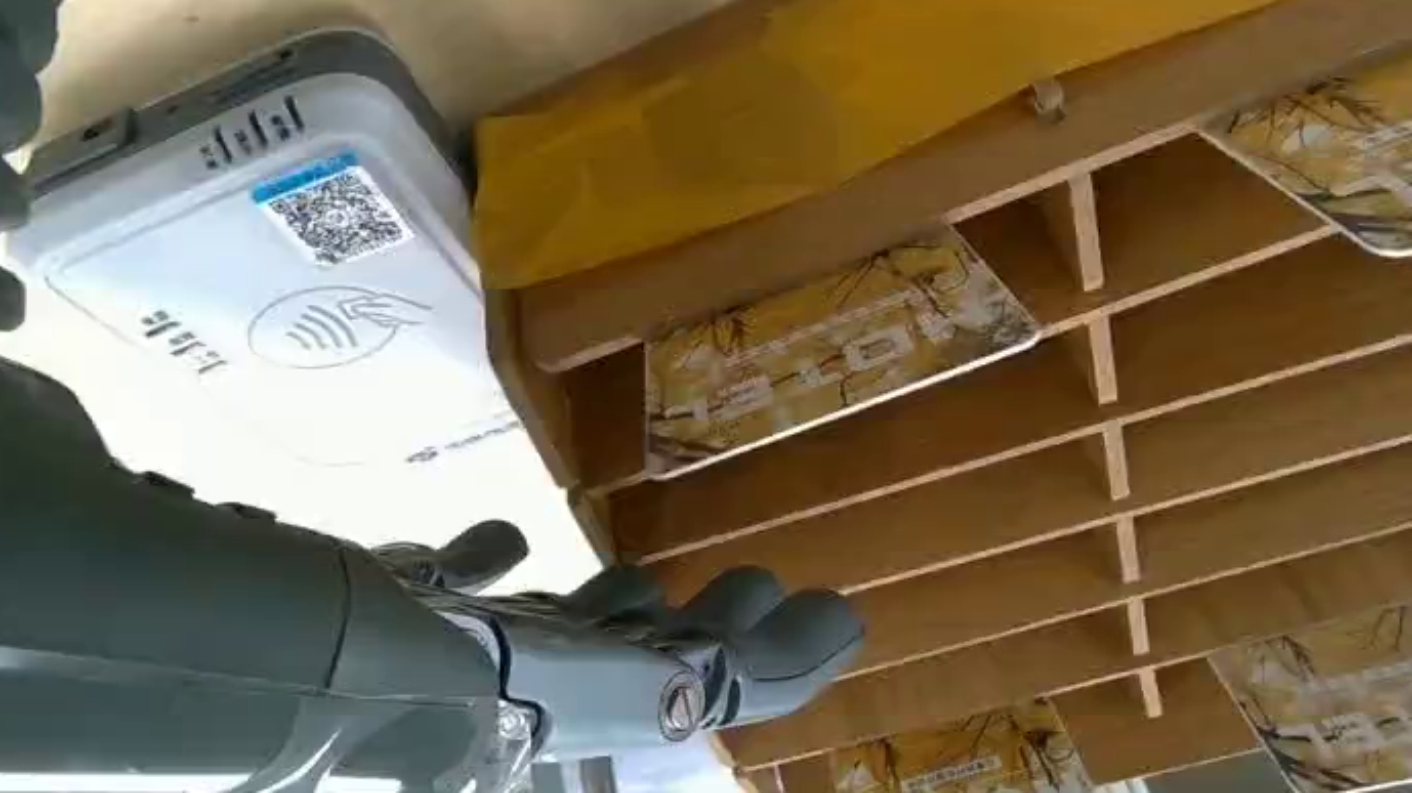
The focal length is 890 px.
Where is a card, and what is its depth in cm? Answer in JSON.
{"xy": [1363, 691], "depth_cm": 18.0}
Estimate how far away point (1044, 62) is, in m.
0.14
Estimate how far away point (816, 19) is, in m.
0.17
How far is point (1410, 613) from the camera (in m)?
0.19
